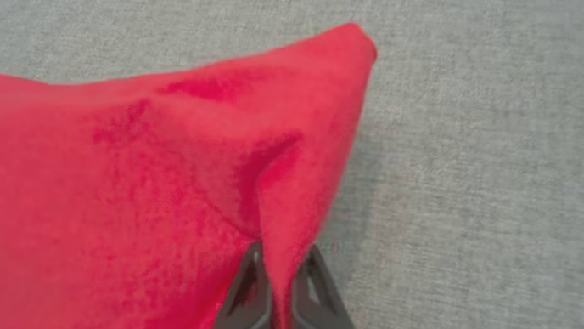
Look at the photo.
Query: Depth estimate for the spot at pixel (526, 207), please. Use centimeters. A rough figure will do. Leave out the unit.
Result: 13
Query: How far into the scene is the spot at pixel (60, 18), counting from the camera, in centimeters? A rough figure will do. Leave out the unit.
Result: 21
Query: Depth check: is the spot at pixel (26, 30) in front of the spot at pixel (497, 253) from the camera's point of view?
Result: no
